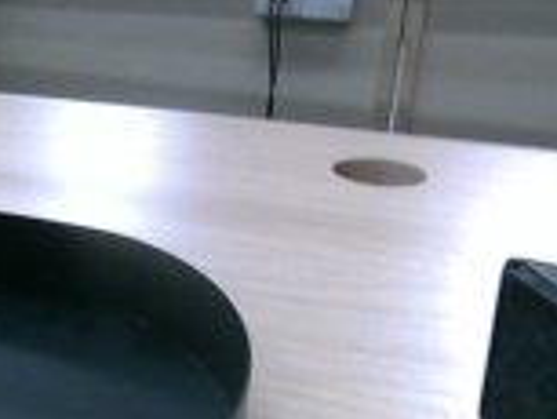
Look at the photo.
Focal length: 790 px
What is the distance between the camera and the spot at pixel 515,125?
140.4 cm

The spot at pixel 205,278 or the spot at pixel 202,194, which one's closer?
The spot at pixel 205,278

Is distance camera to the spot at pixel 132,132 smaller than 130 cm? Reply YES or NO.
YES

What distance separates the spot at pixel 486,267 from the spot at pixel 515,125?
111.1 cm

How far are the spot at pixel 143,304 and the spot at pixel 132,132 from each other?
26.8 cm

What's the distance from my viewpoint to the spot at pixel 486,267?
34.4 cm

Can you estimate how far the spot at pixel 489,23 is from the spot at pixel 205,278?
123.3 cm

